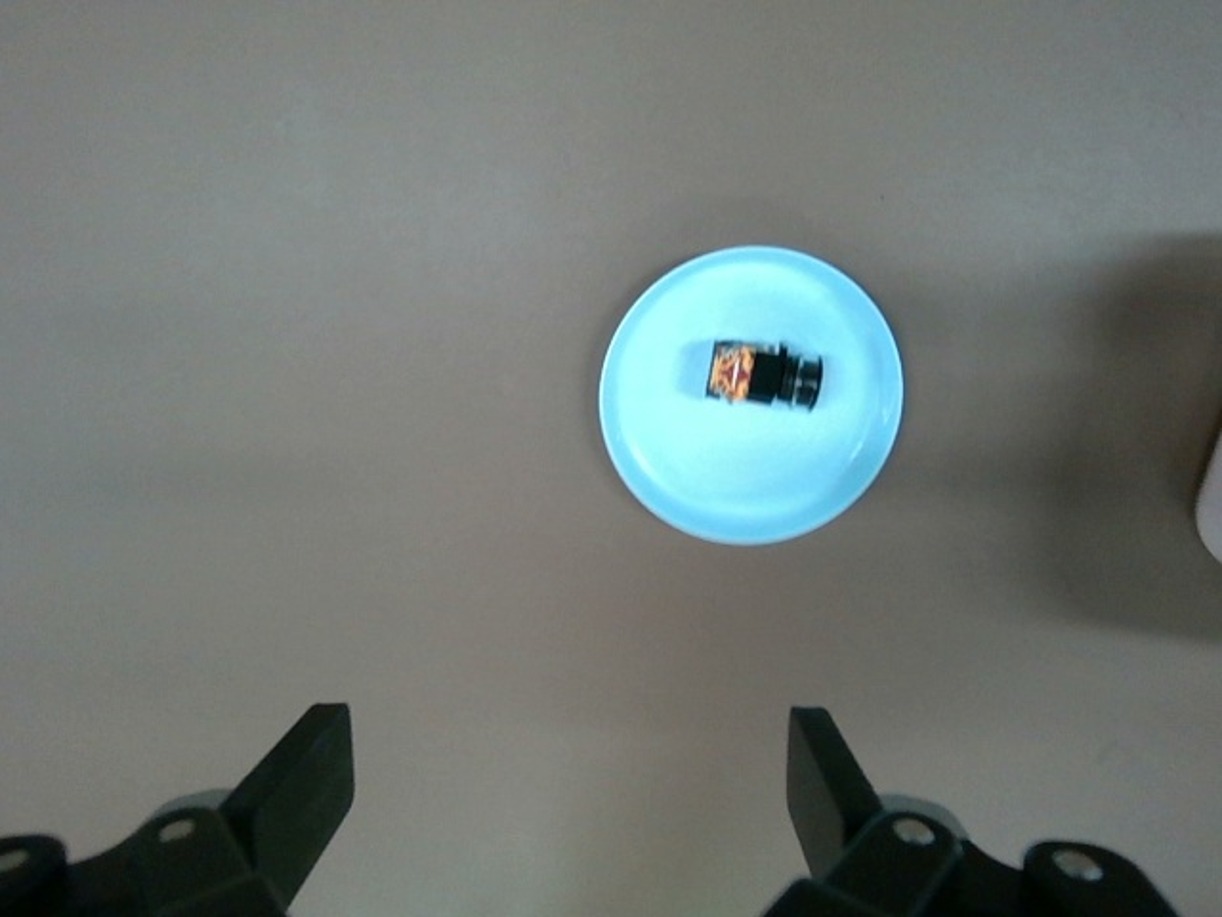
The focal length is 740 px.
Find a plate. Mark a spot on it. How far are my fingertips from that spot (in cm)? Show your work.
Where the fingertips would meet: at (570, 746), depth ≈ 16.4 cm
Plate: at (745, 472), depth ≈ 48.6 cm
Ahead = object depth - fingertip depth = 48.6 - 16.4 = 32.2 cm
Right of the fingertips ≈ 9.4 cm
Down from the fingertips ≈ -5.8 cm
Distance = sqrt(ahead^2 + right^2 + down^2) = sqrt(32.2^2 + 9.4^2 + (-5.8)^2) = 34.0 cm
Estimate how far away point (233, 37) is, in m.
0.441
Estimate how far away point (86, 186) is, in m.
0.472
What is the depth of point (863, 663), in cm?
52.4
